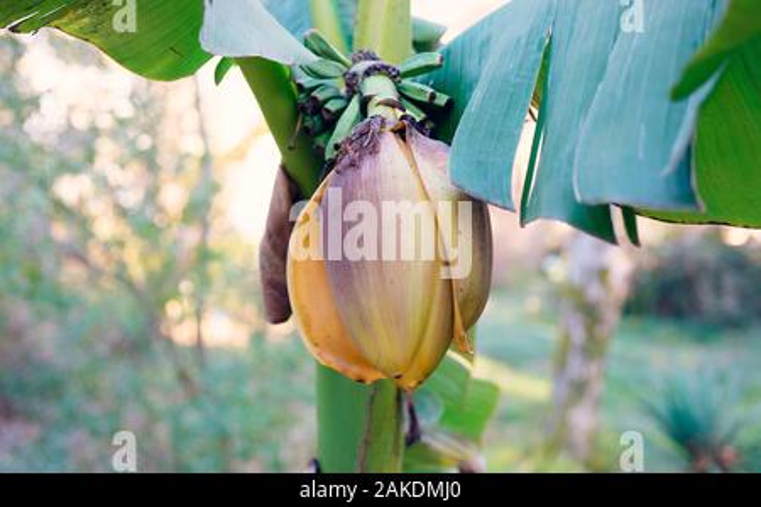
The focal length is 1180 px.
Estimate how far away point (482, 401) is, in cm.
173.0
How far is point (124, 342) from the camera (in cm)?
321.4
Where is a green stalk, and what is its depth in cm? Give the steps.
Position in the image: (283, 119)
Endpoints: (256, 58), (313, 191)
Size in the image = √((313 − 256)² + (191 − 58)²) = 145 px
Physical size ≈ 14.0 cm
Distance = focal length × physical size ÷ size in the image = 1180 × 14.0 ÷ 145 = 113.9 cm
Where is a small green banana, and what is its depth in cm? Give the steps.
Position in the image: (423, 93)
Endpoints: (398, 85), (450, 103)
Size in the image = √((450 − 398)² + (103 − 85)²) = 55 px
Physical size ≈ 5.4 cm
Distance = focal length × physical size ÷ size in the image = 1180 × 5.4 ÷ 55 = 115.9 cm
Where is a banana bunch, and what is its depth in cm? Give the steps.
Position in the image: (371, 247)
Endpoints: (364, 51), (401, 386)
Size in the image = √((401 − 364)² + (386 − 51)²) = 337 px
Physical size ≈ 29.5 cm
Distance = focal length × physical size ÷ size in the image = 1180 × 29.5 ÷ 337 = 103.3 cm
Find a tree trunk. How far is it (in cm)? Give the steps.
Position in the image: (585, 340)
Endpoints: (570, 455), (599, 240)
Size in the image = √((599 − 570)² + (455 − 240)²) = 217 px
Physical size ≈ 76.5 cm
Distance = focal length × physical size ÷ size in the image = 1180 × 76.5 ÷ 217 = 416.0 cm
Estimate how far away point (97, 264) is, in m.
3.007
